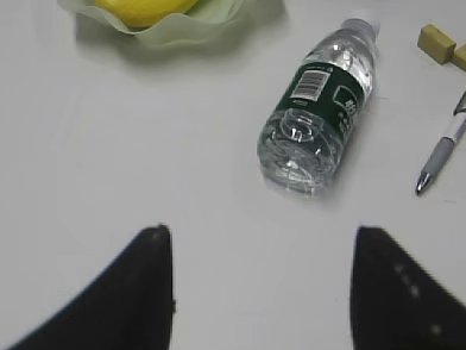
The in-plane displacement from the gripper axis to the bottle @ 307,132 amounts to 36 millimetres right and 77 millimetres down.
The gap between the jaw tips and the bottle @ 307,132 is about 274 millimetres.
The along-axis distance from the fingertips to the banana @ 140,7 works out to 420 millimetres.
